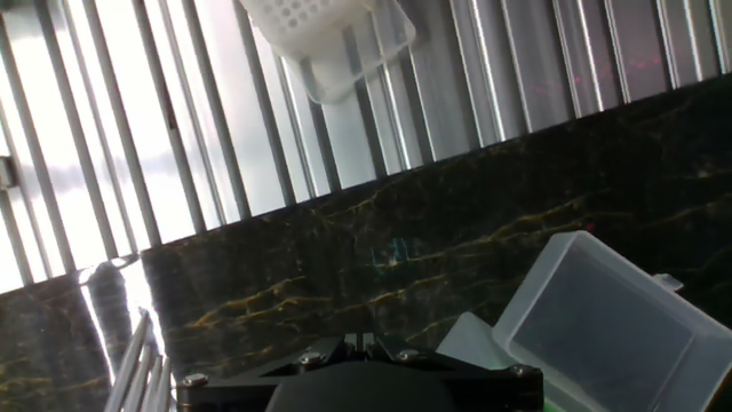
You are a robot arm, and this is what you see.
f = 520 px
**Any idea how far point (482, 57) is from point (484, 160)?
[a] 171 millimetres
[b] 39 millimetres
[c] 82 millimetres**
[c] 82 millimetres

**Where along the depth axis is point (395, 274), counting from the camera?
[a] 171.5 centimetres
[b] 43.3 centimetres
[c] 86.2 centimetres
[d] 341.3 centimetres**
[b] 43.3 centimetres

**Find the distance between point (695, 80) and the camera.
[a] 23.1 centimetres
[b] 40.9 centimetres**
[b] 40.9 centimetres

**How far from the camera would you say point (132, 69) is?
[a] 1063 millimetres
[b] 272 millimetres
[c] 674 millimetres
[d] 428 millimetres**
[d] 428 millimetres

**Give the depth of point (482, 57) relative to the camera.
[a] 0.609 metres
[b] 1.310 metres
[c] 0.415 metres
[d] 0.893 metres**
[c] 0.415 metres

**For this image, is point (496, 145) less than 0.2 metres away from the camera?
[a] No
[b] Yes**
[a] No

